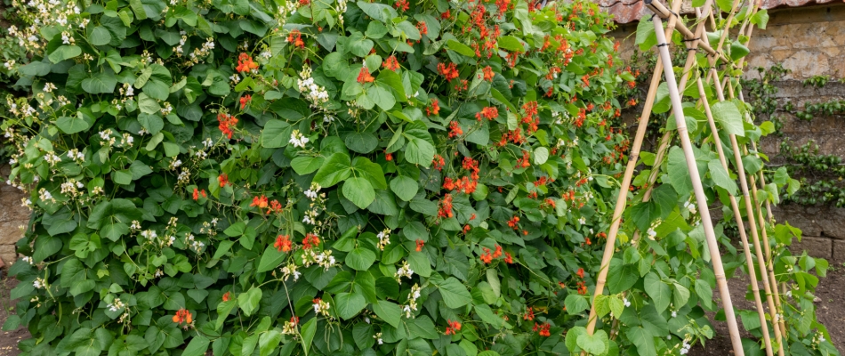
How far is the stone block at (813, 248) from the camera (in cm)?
432.8
